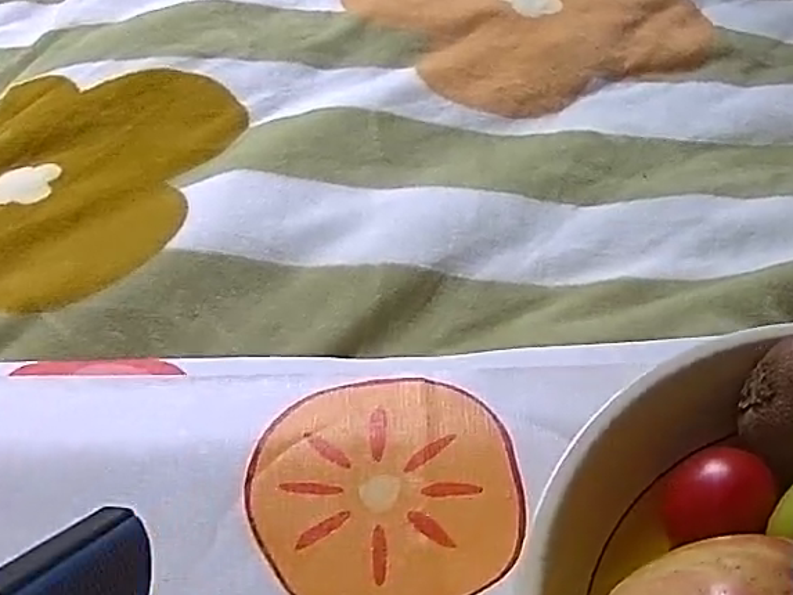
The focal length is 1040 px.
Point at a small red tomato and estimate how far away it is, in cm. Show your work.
Location: (725, 486)
Edge pixels: (660, 502), (776, 482)
Size in pixels = √((776 - 660)² + (502 - 482)²) = 118 px
Real size ≈ 3.3 cm
Distance = focal length × real size / size in pixels = 1040 × 3.3 / 118 = 29.1 cm
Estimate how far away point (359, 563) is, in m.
0.284
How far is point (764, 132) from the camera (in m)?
0.722
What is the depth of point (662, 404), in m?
0.293
